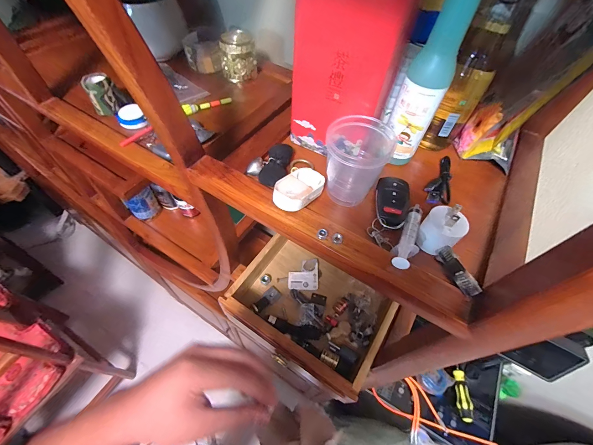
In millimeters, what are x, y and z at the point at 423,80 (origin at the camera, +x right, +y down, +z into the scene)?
(119, -134, 259)

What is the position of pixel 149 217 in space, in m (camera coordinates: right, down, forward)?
(-0.409, -0.013, 0.768)

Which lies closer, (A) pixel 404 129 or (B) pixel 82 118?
(A) pixel 404 129

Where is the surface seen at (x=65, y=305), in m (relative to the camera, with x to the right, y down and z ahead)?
(-1.218, 0.437, 1.456)

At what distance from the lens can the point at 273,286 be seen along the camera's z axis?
0.497m

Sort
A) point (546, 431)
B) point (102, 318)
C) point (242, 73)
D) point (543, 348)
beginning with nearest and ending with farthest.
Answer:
point (242, 73)
point (543, 348)
point (546, 431)
point (102, 318)

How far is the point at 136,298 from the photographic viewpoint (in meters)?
1.617

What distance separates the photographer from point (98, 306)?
1520 millimetres

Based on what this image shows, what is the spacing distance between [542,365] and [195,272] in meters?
0.799

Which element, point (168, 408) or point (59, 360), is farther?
point (59, 360)

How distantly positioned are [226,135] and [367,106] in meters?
0.250

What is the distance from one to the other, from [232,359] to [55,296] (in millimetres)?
1761

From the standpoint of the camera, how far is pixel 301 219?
0.902 feet

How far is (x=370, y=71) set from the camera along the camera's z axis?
247mm

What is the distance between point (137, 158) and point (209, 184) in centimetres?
16.7

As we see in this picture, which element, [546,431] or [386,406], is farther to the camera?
[546,431]

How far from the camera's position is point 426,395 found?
0.713 m

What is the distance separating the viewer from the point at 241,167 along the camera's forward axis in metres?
0.314

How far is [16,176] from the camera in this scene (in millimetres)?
1499

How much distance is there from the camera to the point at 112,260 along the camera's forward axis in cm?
160.3

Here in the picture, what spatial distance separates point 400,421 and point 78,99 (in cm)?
112.1

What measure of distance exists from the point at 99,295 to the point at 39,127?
3.771 feet

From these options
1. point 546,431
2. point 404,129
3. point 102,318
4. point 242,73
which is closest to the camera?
point 404,129
